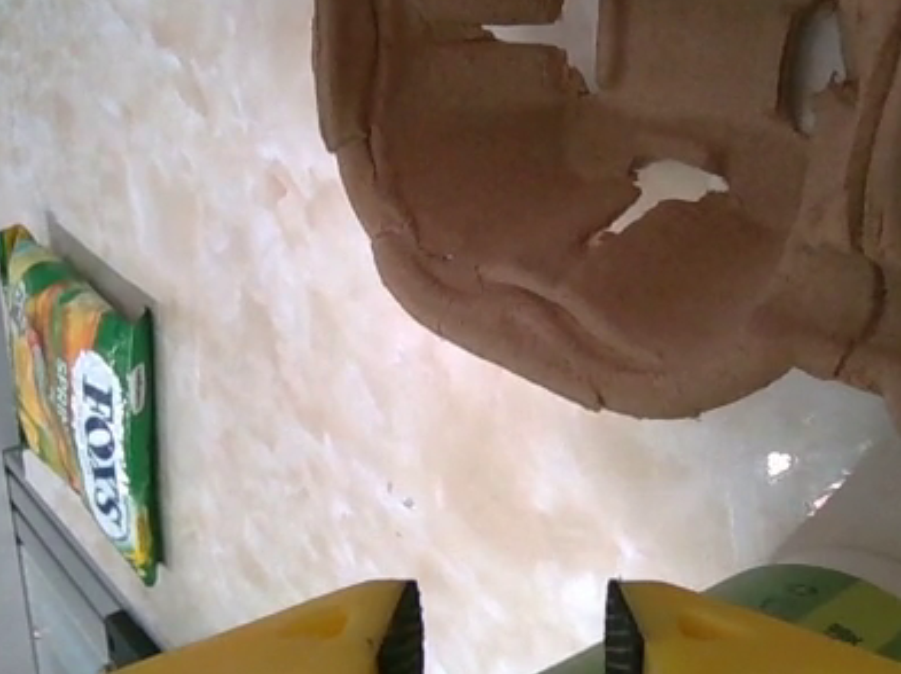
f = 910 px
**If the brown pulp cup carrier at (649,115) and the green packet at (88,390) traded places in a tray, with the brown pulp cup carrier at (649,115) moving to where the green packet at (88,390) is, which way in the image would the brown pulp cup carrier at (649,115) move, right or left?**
Left.

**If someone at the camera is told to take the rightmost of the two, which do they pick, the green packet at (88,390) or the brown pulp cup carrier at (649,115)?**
The brown pulp cup carrier.

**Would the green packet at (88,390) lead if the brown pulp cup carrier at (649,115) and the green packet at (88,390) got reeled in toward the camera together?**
No.

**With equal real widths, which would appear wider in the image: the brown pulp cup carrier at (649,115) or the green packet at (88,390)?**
The brown pulp cup carrier.

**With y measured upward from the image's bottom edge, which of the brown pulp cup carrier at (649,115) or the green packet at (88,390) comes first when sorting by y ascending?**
The green packet.

